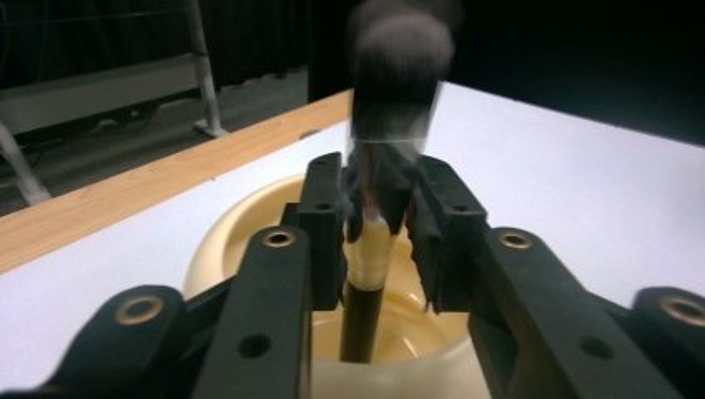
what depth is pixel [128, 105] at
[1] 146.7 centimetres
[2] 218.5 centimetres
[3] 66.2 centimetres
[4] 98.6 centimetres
1
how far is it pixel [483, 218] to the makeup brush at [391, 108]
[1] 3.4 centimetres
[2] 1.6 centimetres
1
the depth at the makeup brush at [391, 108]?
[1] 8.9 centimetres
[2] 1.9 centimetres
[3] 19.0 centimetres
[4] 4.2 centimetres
1
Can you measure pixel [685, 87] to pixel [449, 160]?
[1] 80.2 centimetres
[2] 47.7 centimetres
2
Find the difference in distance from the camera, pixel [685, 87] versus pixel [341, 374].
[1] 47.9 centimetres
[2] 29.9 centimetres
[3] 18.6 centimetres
1
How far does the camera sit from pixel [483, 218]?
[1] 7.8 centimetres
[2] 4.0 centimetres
1
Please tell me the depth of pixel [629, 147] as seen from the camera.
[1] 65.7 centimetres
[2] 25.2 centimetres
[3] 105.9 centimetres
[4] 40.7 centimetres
4
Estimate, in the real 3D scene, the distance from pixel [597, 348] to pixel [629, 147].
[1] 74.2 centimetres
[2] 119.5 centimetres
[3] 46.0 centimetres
3
